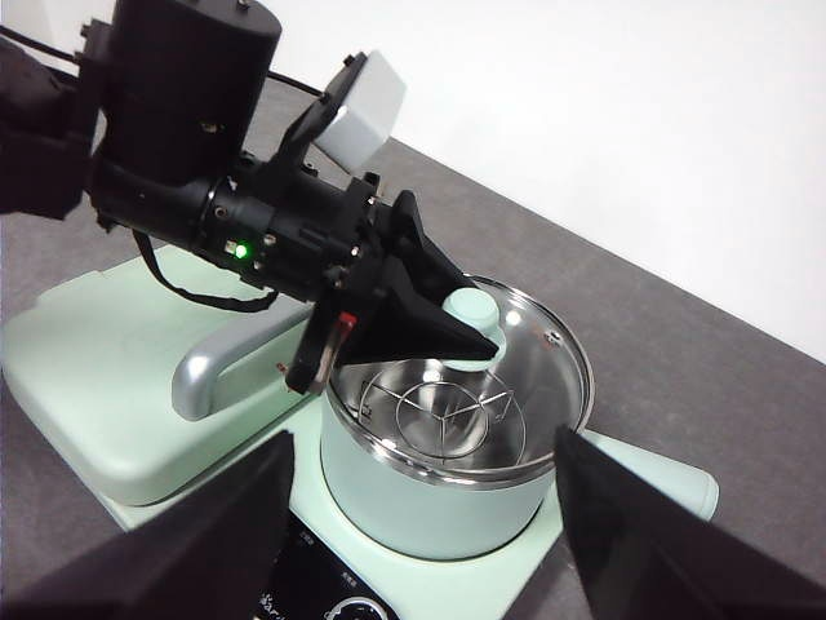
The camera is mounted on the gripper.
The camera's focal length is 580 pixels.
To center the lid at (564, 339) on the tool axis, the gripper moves 87 millimetres to the right and 76 millimetres down.
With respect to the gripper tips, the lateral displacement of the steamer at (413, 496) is 6 millimetres to the left.
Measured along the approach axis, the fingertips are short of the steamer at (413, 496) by 139 millimetres.
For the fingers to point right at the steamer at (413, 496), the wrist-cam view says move down.
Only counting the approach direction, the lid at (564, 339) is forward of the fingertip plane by 224 millimetres.
